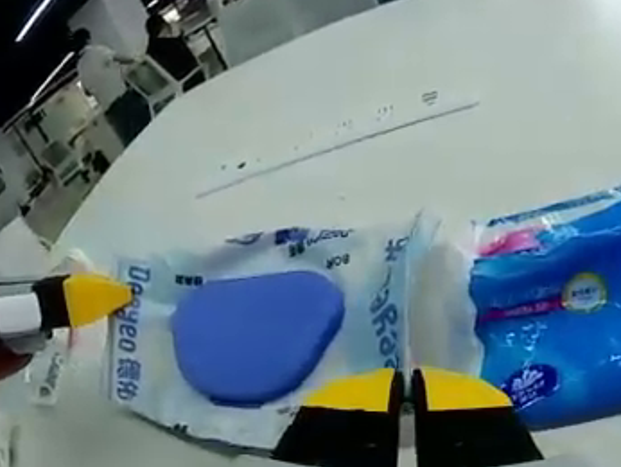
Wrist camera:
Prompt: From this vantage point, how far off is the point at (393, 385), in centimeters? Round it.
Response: 9 centimeters

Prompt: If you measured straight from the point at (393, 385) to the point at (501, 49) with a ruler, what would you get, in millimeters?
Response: 366 millimeters

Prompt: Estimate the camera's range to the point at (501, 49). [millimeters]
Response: 321 millimeters

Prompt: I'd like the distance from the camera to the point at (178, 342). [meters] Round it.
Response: 0.22 meters

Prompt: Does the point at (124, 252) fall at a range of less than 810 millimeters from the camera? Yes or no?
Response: yes

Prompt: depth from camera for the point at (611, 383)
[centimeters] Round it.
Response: 9 centimeters

